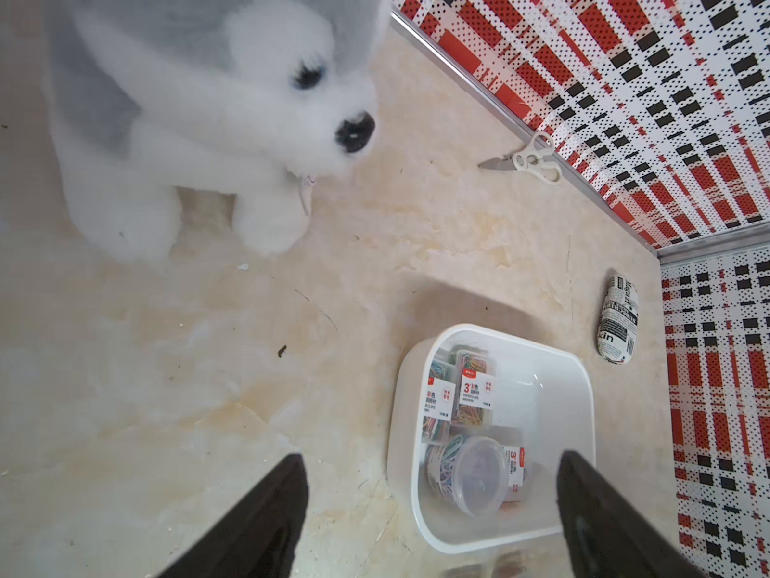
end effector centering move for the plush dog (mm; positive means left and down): [71, -92]
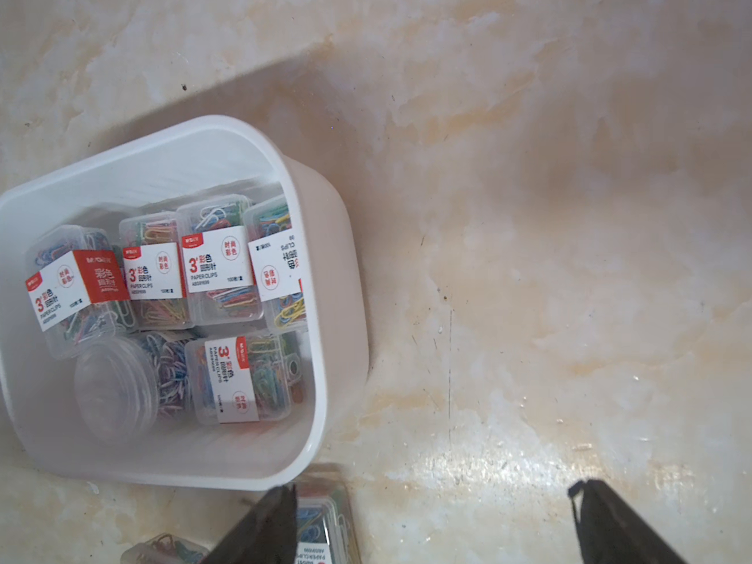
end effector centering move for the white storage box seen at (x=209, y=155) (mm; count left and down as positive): [118, -60]
